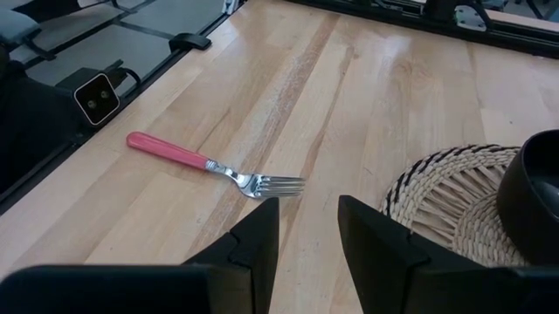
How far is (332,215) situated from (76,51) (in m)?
2.404

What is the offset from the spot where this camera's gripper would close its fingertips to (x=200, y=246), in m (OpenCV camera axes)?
(-0.075, 0.051, 0.119)

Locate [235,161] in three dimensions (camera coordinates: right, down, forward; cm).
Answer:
(-4.6, 0.2, 28.9)

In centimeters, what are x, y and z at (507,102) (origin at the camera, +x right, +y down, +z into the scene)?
(31.9, -8.1, 39.3)

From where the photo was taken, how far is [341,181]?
281 mm

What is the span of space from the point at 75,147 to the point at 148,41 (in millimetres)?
2184

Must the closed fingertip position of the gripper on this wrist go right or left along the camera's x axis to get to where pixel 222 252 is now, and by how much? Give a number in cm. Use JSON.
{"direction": "left", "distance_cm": 2.3}

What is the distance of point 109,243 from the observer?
0.737 feet

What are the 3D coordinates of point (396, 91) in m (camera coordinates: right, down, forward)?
(0.160, -0.096, 0.390)

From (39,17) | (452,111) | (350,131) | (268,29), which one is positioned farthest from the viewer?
(39,17)

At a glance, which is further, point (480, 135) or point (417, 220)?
point (480, 135)

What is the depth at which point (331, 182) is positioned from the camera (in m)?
0.280

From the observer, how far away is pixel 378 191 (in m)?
0.276

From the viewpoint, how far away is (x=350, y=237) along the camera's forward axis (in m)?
0.091

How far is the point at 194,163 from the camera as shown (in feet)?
0.897

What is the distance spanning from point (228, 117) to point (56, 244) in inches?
7.80

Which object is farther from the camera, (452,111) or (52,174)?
(452,111)

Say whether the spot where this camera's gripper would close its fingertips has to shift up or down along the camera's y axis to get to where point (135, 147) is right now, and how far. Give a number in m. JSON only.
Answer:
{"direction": "up", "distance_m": 0.031}

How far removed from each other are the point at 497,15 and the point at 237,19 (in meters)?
0.513

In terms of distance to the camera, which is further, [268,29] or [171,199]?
[268,29]

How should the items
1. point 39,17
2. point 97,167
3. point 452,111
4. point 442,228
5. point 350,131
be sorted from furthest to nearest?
point 39,17, point 452,111, point 350,131, point 97,167, point 442,228

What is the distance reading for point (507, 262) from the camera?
0.760 feet

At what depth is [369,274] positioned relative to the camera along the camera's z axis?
3.05 inches

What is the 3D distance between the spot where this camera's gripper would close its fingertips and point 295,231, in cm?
14.1

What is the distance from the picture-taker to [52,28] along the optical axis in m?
2.140

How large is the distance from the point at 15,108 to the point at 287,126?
62.1cm

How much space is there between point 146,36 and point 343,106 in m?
2.301
